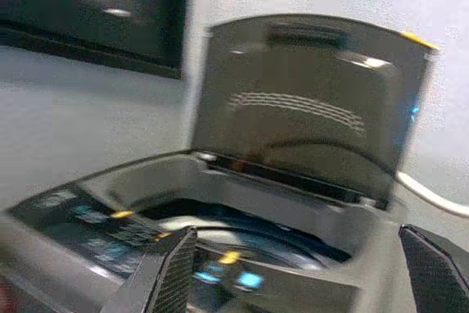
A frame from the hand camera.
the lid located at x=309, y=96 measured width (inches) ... 10.4
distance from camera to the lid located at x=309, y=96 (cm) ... 56.5
